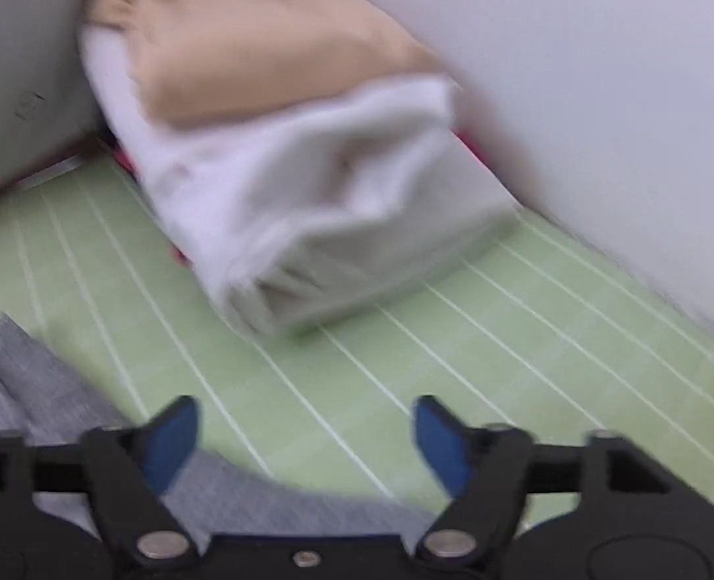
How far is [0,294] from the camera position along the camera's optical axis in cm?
30.0

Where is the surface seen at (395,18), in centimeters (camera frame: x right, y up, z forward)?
(4.0, 24.5, 39.5)

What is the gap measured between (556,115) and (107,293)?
0.348 meters

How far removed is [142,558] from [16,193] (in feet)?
1.597

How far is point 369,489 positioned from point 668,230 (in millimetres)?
262

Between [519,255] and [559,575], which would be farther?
[519,255]

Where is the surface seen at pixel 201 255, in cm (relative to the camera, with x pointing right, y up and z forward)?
(-7.2, 1.6, 21.7)

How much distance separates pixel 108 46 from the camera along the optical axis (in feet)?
0.988

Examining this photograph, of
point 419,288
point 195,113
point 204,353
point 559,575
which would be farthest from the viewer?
point 419,288

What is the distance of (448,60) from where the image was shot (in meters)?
0.378

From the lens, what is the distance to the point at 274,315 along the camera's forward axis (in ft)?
0.835

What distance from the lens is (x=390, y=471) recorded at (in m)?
0.226

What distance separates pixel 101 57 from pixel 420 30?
0.266 meters

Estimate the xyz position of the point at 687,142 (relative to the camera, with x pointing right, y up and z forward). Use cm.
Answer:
(21.6, 9.3, 25.3)

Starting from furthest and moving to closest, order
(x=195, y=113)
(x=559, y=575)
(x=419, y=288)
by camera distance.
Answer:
(x=419, y=288), (x=195, y=113), (x=559, y=575)

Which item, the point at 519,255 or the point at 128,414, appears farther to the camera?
the point at 519,255

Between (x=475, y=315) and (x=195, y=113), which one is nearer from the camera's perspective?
(x=195, y=113)

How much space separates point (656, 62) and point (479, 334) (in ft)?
0.699

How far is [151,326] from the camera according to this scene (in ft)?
0.940

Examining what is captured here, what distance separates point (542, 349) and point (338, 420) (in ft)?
0.429

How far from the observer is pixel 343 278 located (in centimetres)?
27.1

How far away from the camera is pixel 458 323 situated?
29.4 centimetres

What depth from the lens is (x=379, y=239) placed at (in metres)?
0.283
